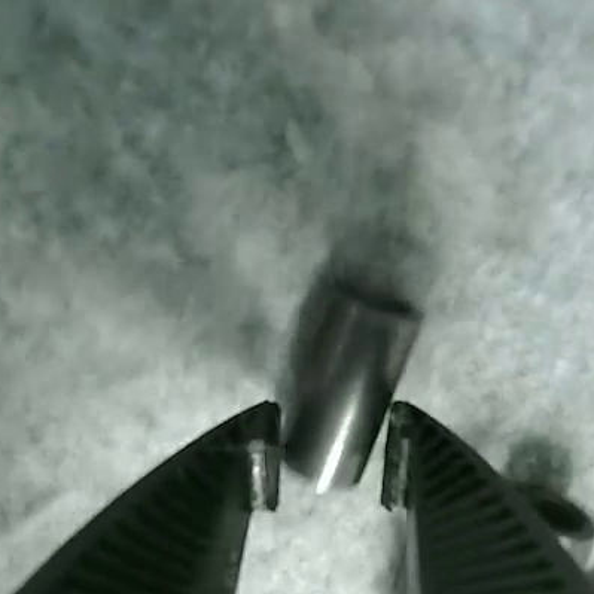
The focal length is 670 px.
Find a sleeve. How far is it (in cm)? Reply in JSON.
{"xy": [349, 365], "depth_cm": 12.0}
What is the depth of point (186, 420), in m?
0.136
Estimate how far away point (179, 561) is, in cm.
8.8
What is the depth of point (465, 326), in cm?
13.5
